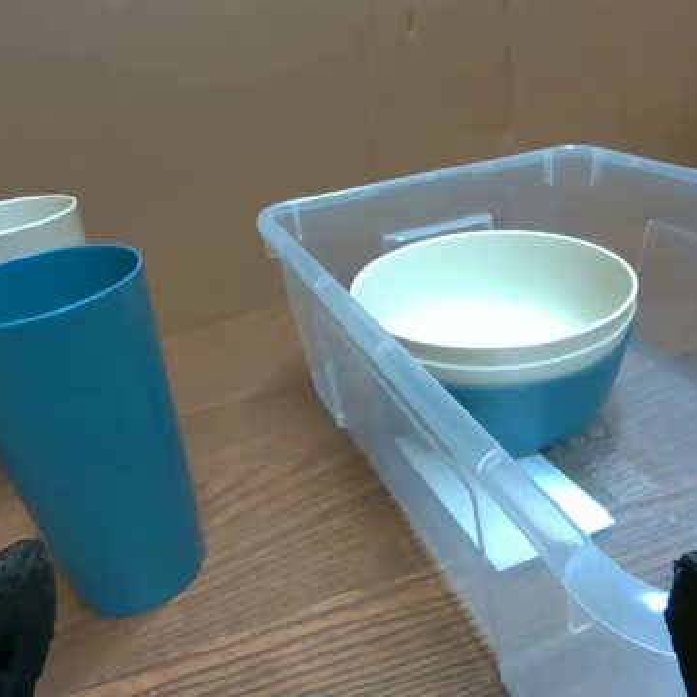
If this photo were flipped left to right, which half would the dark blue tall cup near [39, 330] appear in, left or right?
Right.

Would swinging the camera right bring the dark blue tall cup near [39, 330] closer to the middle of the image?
No.

